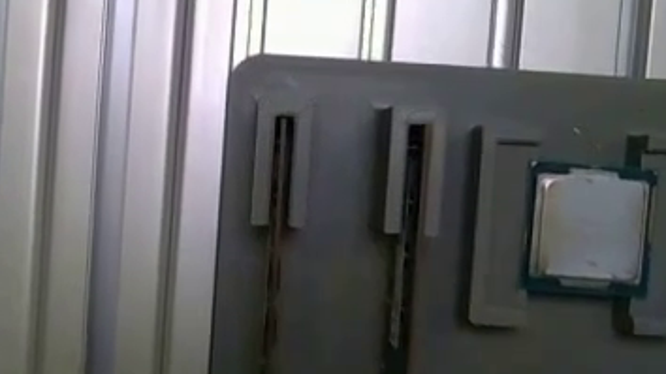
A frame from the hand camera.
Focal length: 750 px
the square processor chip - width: 33 millimeters
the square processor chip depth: 208 millimeters
